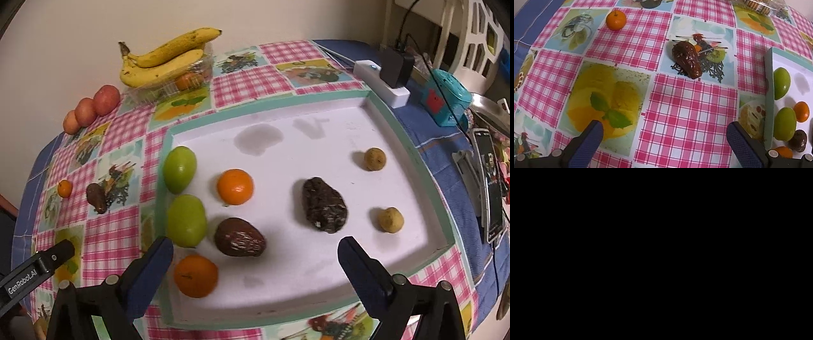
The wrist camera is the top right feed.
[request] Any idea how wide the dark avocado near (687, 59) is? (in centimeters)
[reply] Edge to edge, the dark avocado near (687, 59) spans 2.9 cm.
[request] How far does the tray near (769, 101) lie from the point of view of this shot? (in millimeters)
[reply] From the lens, the tray near (769, 101) is about 176 mm away.
